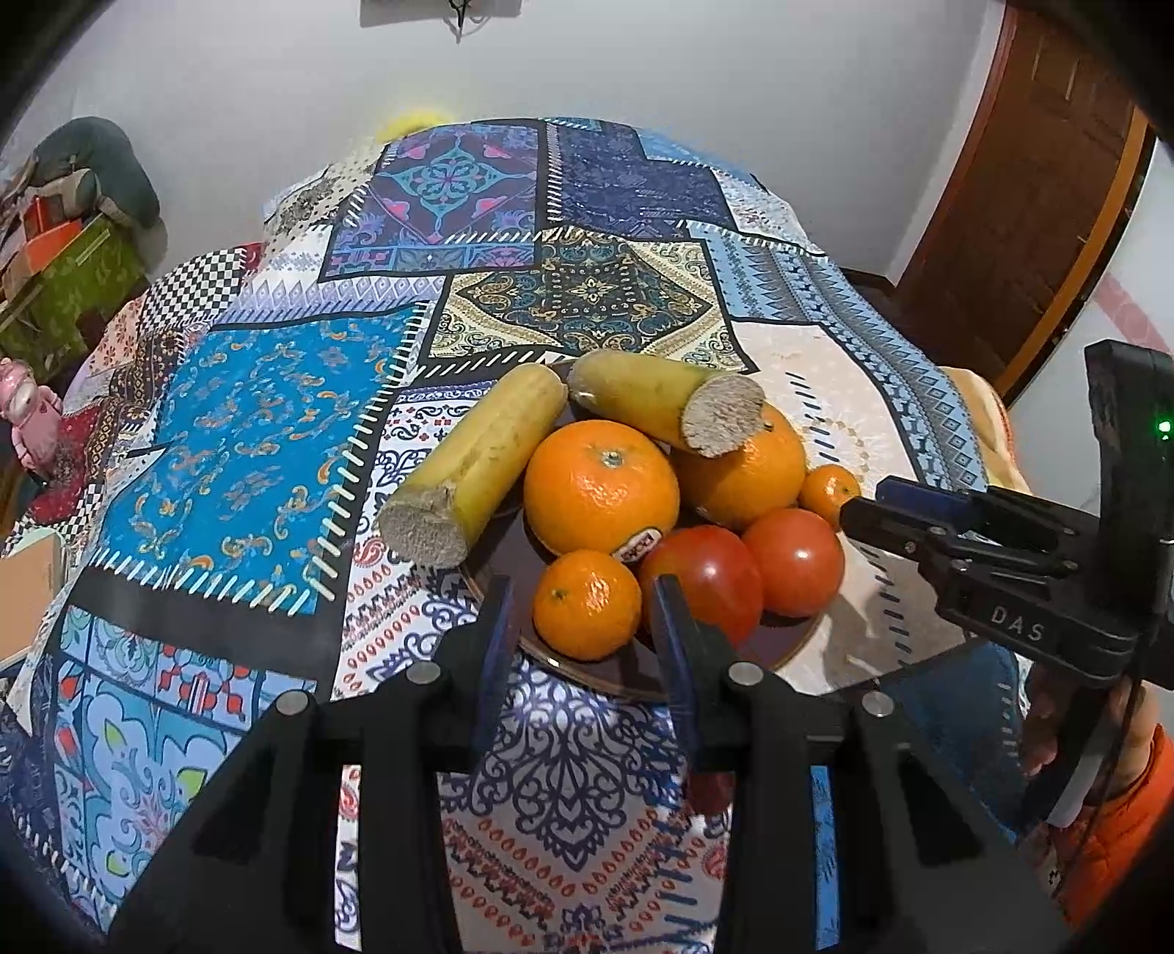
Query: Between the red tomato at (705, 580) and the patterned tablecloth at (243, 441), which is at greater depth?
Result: The patterned tablecloth is further.
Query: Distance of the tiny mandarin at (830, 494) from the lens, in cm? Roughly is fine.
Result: That's 19 cm.
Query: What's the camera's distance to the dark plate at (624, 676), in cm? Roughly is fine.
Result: Roughly 15 cm.
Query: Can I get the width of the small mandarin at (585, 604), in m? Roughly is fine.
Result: Something like 0.04 m.
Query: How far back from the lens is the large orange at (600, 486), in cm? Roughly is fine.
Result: It's 16 cm away.
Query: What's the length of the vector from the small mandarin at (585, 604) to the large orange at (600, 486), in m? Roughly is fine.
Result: Looks like 0.04 m.
